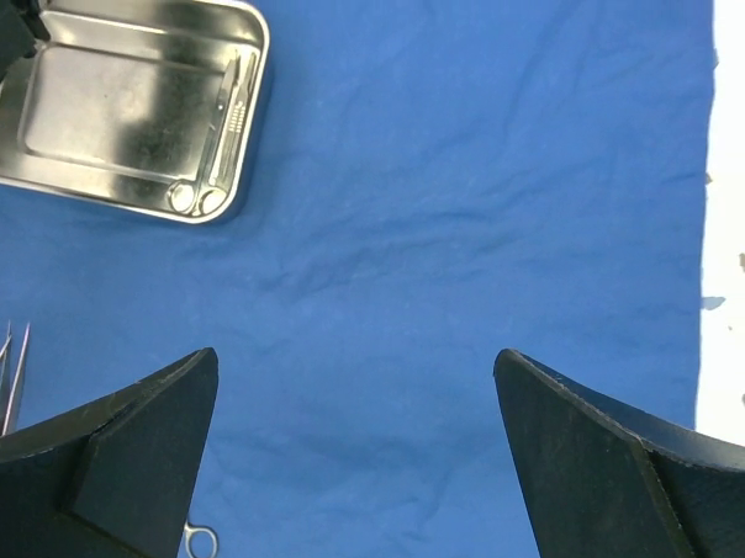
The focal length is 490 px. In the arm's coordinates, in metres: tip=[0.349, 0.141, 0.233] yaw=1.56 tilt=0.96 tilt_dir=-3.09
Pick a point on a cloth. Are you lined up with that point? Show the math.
Cloth: pixel (477, 185)
Going straight down, the gripper lands at: (384, 351)
Gap right in the image ≈ 0.071 m
Gap up in the image ≈ 0.124 m
Image right, in the arm's axes = (cos(yaw), sin(yaw)) = (cos(1.56), sin(1.56)) = (0.011, 1.000)
Image up, in the arm's axes = (-sin(yaw), cos(yaw)) = (-1.000, 0.011)
Move = gap right × image right + gap up × image up = 0.071 × (0.011, 1.000) + 0.124 × (-1.000, 0.011) = (-0.123, 0.072) m
New position = tip + move = (0.349, 0.141) + (-0.123, 0.072) = (0.226, 0.213) m
Distance to move = √((-0.123)² + 0.072²) = 0.143 m
Lined up (within 0.02 m)? 0.143 ≥ 0.02, so no
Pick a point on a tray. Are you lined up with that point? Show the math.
Tray: pixel (132, 111)
Going straight down, the gripper lands at: (384, 351)
Gap right in the image ≈ -0.198 m
Gap up in the image ≈ 0.191 m
Image right, in the arm's axes = (cos(yaw), sin(yaw)) = (cos(1.56), sin(1.56)) = (0.011, 1.000)
Image up, in the arm's axes = (-sin(yaw), cos(yaw)) = (-1.000, 0.011)
Move = gap right × image right + gap up × image up = -0.198 × (0.011, 1.000) + 0.191 × (-1.000, 0.011) = (-0.193, -0.196) m
New position = tip + move = (0.349, 0.141) + (-0.193, -0.196) = (0.156, -0.055) m
Distance to move = √((-0.193)² + (-0.196)²) = 0.275 m
Lined up (within 0.02 m)? 0.275 ≥ 0.02, so no
